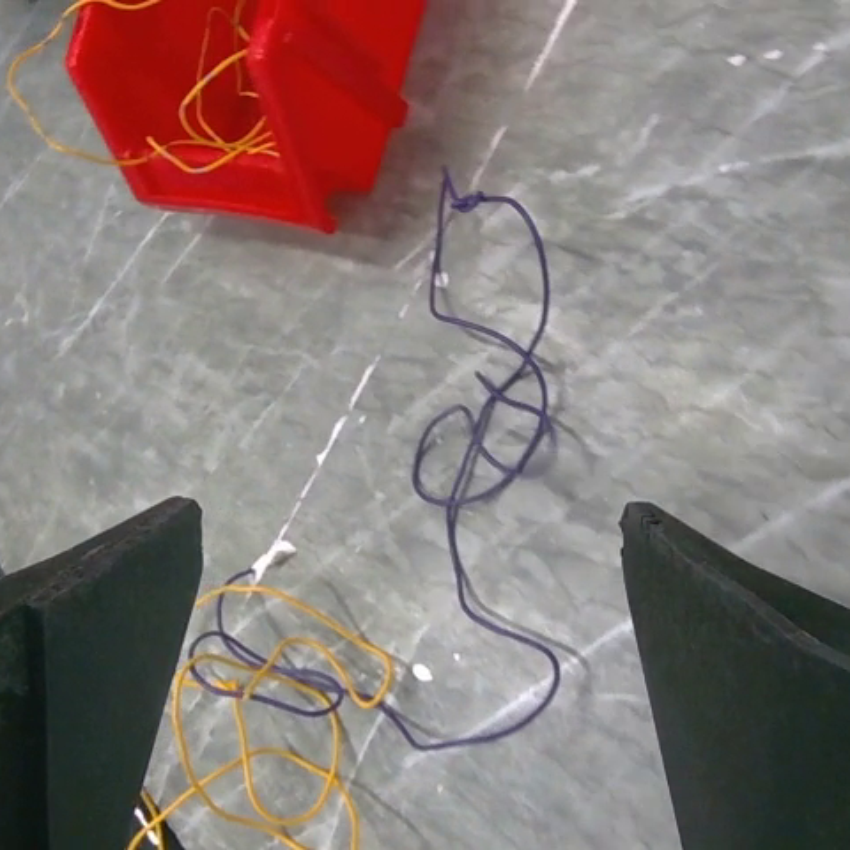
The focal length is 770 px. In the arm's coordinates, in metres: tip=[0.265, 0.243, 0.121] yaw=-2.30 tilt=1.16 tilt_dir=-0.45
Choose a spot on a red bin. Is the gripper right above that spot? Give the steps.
Red bin: pixel (332, 45)
Going straight down, the gripper lands at: (612, 543)
Error right in the image ≈ -0.071 m
Error up in the image ≈ 0.170 m
Image right, in the arm's axes = (cos(yaw), sin(yaw)) = (cos(-2.30), sin(-2.30)) = (-0.666, -0.746)
Image up, in the arm's axes = (-sin(yaw), cos(yaw)) = (0.746, -0.666)
Move = error right × image right + error up × image up = -0.071 × (-0.666, -0.746) + 0.170 × (0.746, -0.666) = (0.174, -0.060) m
Target = tip + move = (0.265, 0.243) + (0.174, -0.060) = (0.439, 0.183) m
Length of the move = √(0.174² + (-0.060)²) = 0.184 m
Lined up (within 0.02 m)? 0.184 ≥ 0.02, so no
